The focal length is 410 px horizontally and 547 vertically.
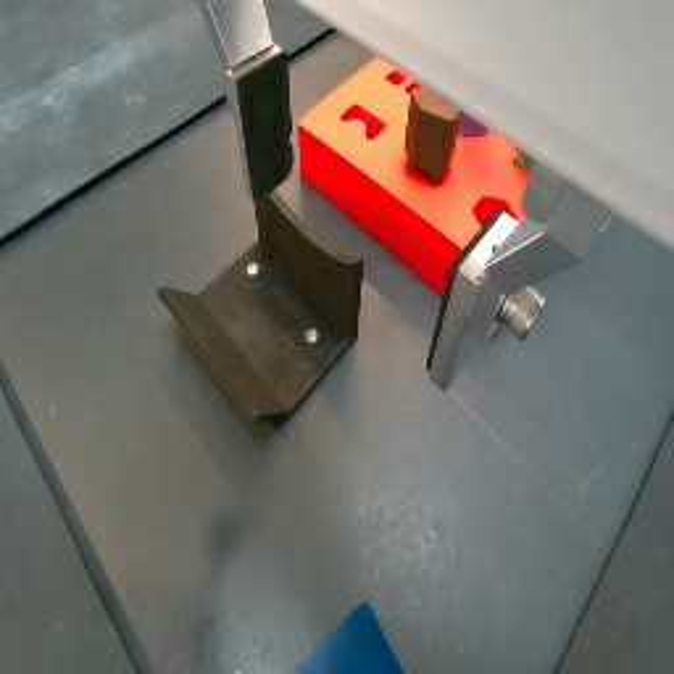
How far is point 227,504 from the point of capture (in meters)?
0.29

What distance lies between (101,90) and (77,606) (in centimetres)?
37.2

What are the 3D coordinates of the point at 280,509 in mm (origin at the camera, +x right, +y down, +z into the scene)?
(-34, 90, 285)

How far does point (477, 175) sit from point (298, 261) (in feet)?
0.55

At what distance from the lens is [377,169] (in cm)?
36.1

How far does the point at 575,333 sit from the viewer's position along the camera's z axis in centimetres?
34.8

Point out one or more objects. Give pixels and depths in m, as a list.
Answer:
- dark fixture [264,330]: 0.340 m

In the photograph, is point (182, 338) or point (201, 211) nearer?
point (182, 338)

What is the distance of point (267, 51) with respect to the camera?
5.61 inches

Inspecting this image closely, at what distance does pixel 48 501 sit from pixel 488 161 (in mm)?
398

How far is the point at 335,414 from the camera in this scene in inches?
12.43

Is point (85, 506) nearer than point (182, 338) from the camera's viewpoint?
Yes

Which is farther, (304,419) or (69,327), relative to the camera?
(69,327)

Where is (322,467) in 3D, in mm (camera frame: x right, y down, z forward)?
(-5, 71, 298)

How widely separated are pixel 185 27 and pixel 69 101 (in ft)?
0.46

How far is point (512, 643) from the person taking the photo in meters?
0.25

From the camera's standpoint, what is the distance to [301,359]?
0.33 m

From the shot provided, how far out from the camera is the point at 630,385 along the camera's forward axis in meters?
0.33
